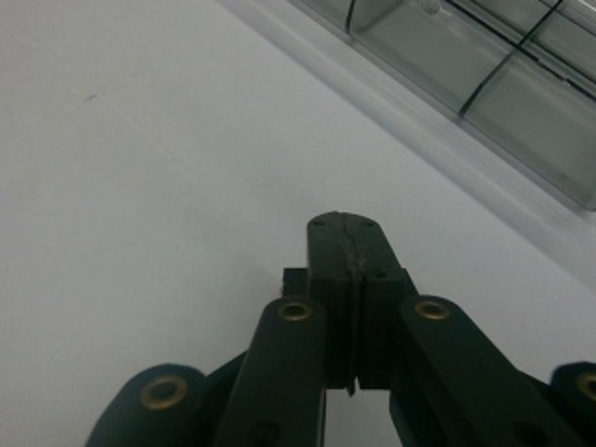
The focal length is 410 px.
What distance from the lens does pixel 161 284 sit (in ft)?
0.418

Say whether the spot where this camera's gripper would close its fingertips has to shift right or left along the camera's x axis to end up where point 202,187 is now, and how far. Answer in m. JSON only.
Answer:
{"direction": "left", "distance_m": 0.044}

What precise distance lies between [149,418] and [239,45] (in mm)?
156

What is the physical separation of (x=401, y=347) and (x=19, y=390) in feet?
0.348

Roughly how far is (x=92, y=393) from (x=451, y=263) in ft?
0.393

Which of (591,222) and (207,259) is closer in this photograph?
(207,259)

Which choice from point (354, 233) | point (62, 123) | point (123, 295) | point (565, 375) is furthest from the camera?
point (62, 123)

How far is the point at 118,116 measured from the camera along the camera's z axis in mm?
151

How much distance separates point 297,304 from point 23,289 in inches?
3.76

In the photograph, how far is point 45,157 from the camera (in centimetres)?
14.1

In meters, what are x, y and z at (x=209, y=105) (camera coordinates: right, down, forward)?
(-0.034, -0.046, 0.158)

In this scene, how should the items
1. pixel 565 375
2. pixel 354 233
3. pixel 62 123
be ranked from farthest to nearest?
1. pixel 62 123
2. pixel 354 233
3. pixel 565 375

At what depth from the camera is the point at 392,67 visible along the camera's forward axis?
0.171 m

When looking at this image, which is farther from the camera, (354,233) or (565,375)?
(354,233)

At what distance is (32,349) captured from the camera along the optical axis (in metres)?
0.116

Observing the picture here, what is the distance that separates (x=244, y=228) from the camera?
0.454 ft

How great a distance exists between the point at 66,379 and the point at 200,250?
52 millimetres

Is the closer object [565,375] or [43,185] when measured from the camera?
[565,375]

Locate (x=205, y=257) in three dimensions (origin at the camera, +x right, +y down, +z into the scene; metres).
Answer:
(-0.030, 0.011, 0.133)

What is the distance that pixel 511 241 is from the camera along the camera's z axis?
0.148 metres

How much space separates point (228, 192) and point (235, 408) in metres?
0.099

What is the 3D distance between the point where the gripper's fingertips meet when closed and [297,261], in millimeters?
26

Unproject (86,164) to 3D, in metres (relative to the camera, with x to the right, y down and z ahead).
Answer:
(-0.074, -0.020, 0.142)

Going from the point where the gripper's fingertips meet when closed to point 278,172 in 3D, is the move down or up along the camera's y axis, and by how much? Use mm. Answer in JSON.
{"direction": "up", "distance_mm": 25}

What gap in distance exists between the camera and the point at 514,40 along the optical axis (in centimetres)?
18.5

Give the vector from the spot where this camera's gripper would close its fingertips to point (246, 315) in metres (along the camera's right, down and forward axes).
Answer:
(-0.027, 0.022, 0.014)

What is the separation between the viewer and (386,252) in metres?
0.087
